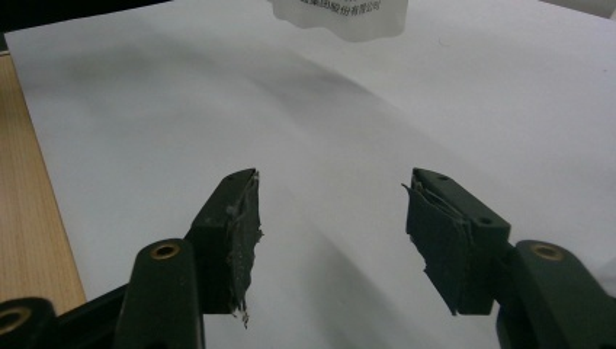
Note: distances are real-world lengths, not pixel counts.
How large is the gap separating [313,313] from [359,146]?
0.10 meters

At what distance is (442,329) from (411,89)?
16.6cm

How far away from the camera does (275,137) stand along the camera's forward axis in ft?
0.63

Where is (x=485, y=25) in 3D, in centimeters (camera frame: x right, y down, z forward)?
(17.9, -14.9, 31.4)

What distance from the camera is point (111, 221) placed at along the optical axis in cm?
14.8

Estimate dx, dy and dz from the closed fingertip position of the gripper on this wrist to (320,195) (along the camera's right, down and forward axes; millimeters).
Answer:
(-2, 4, 49)

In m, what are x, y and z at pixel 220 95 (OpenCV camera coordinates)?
(-0.061, -0.055, 0.220)

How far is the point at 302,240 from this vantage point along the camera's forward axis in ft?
0.47

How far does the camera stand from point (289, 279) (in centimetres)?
13.1

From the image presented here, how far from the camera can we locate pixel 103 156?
178 millimetres

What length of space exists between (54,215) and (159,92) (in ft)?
0.35

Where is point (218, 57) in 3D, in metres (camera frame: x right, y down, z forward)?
(-0.072, -0.095, 0.257)

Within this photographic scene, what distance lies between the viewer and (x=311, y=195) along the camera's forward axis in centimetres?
16.1

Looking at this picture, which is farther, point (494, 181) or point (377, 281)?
point (494, 181)

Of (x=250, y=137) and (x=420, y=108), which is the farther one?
(x=420, y=108)

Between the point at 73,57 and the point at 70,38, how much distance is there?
0.04 m

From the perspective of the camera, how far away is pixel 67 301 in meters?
0.12

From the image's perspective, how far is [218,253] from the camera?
69 mm

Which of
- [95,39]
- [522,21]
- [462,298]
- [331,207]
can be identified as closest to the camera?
[462,298]

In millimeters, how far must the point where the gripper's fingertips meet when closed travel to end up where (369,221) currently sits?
46

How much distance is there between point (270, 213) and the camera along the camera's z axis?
153mm

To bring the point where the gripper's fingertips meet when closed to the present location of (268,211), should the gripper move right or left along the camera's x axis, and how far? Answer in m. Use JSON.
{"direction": "left", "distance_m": 0.028}

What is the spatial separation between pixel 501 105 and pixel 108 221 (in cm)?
25.0

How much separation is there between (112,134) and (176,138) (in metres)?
0.04

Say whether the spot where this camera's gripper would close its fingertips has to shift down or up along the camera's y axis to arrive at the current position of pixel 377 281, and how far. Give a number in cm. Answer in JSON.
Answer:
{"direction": "down", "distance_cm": 3.8}

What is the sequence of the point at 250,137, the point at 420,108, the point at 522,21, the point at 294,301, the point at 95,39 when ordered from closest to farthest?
1. the point at 294,301
2. the point at 250,137
3. the point at 420,108
4. the point at 95,39
5. the point at 522,21

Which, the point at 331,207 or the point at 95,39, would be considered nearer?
the point at 331,207
